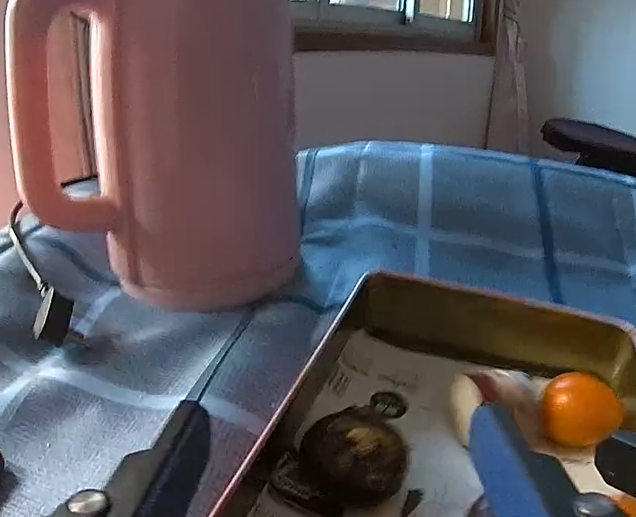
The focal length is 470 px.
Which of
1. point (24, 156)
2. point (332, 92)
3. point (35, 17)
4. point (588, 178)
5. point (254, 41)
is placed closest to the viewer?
point (35, 17)

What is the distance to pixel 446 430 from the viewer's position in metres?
0.204

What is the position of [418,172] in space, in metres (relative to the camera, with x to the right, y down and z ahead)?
(0.085, -0.074, 0.392)

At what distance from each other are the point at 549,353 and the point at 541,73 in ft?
8.538

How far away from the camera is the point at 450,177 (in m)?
0.388

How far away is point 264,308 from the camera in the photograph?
0.292 m

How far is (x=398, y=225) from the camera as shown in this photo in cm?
36.9

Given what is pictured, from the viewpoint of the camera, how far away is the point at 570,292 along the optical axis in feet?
1.028

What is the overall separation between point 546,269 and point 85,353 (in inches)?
12.82

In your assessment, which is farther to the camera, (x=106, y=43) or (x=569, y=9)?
(x=569, y=9)

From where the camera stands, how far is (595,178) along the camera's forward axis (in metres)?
0.383

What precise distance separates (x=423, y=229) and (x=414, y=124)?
157.8 cm

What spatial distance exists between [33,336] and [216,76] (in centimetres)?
18.6

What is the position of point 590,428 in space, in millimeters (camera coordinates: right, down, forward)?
(119, 73, 172)

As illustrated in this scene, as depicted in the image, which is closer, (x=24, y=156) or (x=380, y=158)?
(x=24, y=156)

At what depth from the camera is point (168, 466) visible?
0.088 meters

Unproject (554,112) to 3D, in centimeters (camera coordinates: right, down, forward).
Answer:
(132.4, -84.7, 233.3)

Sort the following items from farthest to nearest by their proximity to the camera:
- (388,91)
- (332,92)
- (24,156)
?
(388,91)
(332,92)
(24,156)

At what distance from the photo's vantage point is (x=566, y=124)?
1.993 metres

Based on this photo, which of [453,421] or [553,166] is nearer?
[453,421]

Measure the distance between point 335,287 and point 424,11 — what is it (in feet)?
6.397

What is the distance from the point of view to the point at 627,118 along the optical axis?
2054 millimetres

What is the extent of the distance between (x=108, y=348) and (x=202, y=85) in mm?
157
